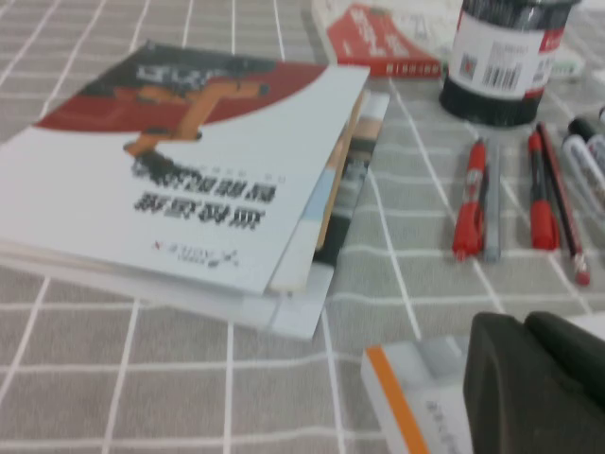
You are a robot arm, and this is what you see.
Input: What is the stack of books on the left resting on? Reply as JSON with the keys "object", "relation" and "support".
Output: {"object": "stack of books", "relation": "on", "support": "grey tiled surface"}
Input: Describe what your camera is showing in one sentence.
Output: A grey tiled surface holds a stack of books on the left, several red, grey and dark pens on the right, a cylindrical container with a barcode at the back, and a white item with an orange stripe near the dark gripper at the lower right.
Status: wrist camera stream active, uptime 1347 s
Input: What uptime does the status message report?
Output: 1347 s
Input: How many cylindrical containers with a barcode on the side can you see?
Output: There is one cylindrical container with a barcode.
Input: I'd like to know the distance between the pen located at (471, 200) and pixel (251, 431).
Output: 208 millimetres
